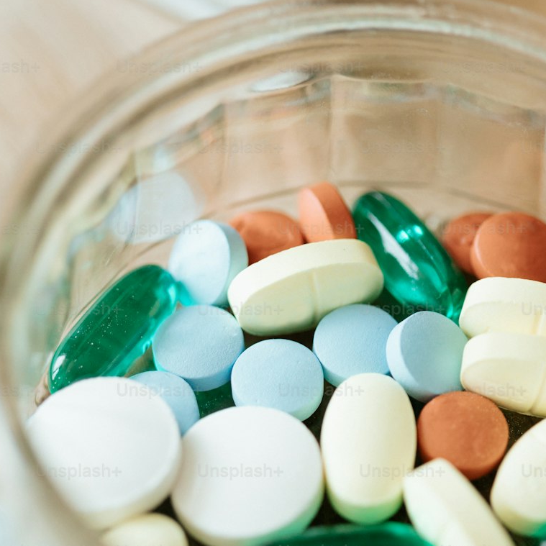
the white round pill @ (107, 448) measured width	16 millimetres.
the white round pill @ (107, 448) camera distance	169 millimetres.
